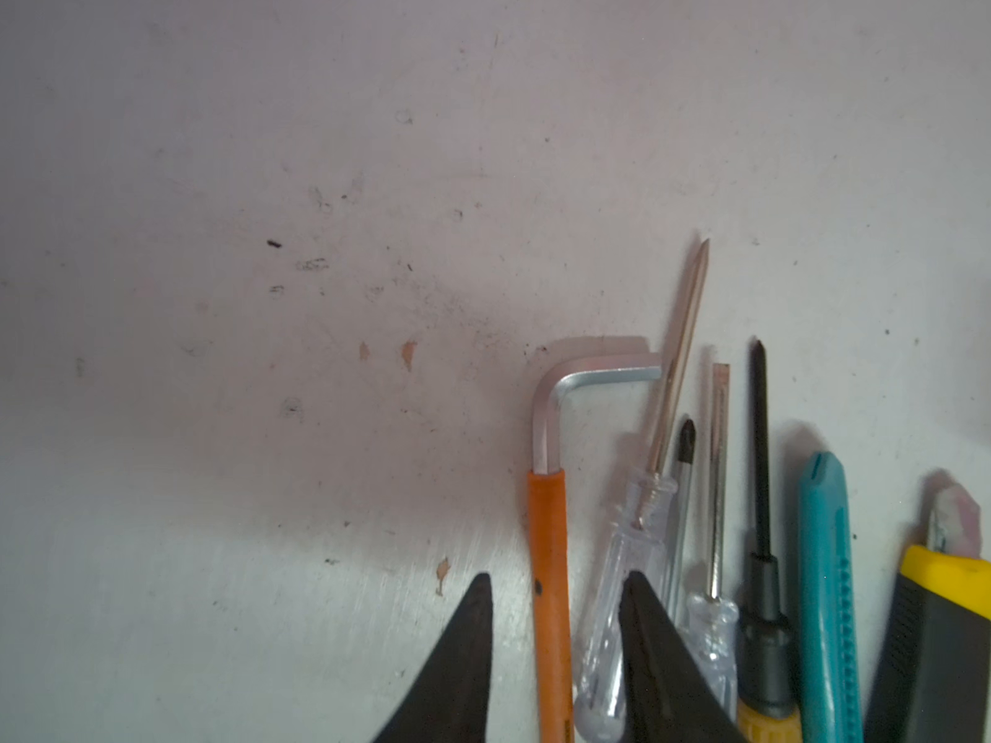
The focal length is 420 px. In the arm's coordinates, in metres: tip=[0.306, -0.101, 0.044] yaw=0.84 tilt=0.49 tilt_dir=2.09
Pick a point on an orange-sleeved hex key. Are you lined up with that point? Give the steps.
Orange-sleeved hex key: pixel (550, 612)
Where the gripper would land: (533, 549)
Error right in the picture ~ 0.005 m
Error up in the picture ~ -0.018 m
Picture right, in the arm's axes = (cos(yaw), sin(yaw)) = (cos(0.84), sin(0.84)) = (0.667, 0.745)
Picture up, in the arm's axes = (-sin(yaw), cos(yaw)) = (-0.745, 0.667)
Move = error right * picture right + error up * picture up = 0.005 * (0.667, 0.745) + (-0.018) * (-0.745, 0.667) = (0.017, -0.008) m
Goal = tip + move = (0.306, -0.101) + (0.017, -0.008) = (0.323, -0.109) m
Distance to move = sqrt(0.017**2 + (-0.008)**2) = 0.019 m
Lined up (within 0.02 m)? 0.019 < 0.02, so yes
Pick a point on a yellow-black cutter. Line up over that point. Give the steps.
Yellow-black cutter: pixel (941, 630)
Where the gripper would land: (533, 549)
Error right in the picture ~ 0.140 m
Error up in the picture ~ -0.035 m
Picture right, in the arm's axes = (cos(yaw), sin(yaw)) = (cos(0.84), sin(0.84)) = (0.667, 0.745)
Picture up, in the arm's axes = (-sin(yaw), cos(yaw)) = (-0.745, 0.667)
Move = error right * picture right + error up * picture up = 0.140 * (0.667, 0.745) + (-0.035) * (-0.745, 0.667) = (0.119, 0.081) m
Goal = tip + move = (0.306, -0.101) + (0.119, 0.081) = (0.425, -0.020) m
Distance to move = sqrt(0.119**2 + 0.081**2) = 0.144 m
Lined up before moving (within 0.02 m)? 0.144 >= 0.02, so no
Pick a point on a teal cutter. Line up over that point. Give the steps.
Teal cutter: pixel (827, 579)
Where the gripper would land: (533, 549)
Error right in the picture ~ 0.091 m
Error up in the picture ~ -0.011 m
Picture right, in the arm's axes = (cos(yaw), sin(yaw)) = (cos(0.84), sin(0.84)) = (0.667, 0.745)
Picture up, in the arm's axes = (-sin(yaw), cos(yaw)) = (-0.745, 0.667)
Move = error right * picture right + error up * picture up = 0.091 * (0.667, 0.745) + (-0.011) * (-0.745, 0.667) = (0.069, 0.060) m
Goal = tip + move = (0.306, -0.101) + (0.069, 0.060) = (0.375, -0.041) m
Distance to move = sqrt(0.069**2 + 0.060**2) = 0.091 m
Lined up before moving (within 0.02 m)? 0.091 >= 0.02, so no
